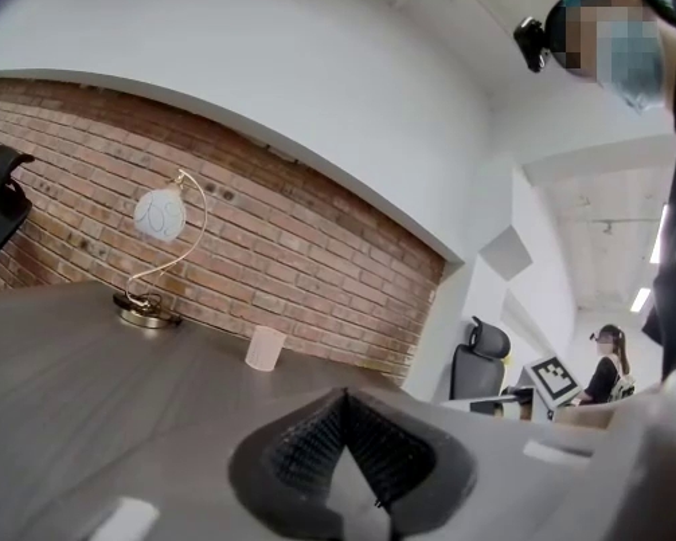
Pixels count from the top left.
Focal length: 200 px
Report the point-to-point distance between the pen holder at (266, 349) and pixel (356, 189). 0.639 metres
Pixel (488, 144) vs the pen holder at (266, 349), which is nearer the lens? the pen holder at (266, 349)
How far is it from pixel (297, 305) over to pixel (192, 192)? 0.556 metres
